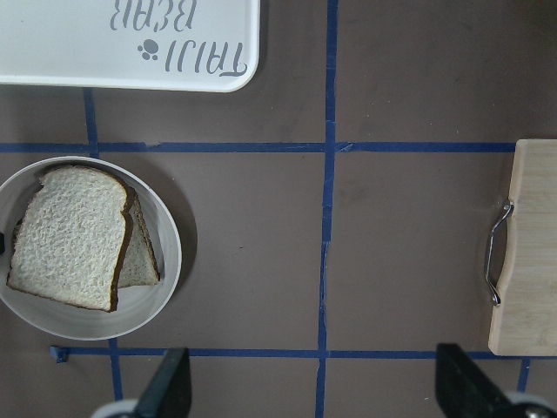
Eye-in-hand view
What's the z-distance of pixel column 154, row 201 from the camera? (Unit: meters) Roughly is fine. 0.41
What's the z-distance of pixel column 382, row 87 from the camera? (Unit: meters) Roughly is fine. 0.40
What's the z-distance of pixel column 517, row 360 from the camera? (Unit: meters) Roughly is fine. 0.47
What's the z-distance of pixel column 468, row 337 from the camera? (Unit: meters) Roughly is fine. 0.46
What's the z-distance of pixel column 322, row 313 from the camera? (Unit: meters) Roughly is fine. 0.46
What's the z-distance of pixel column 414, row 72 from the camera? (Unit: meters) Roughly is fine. 0.40
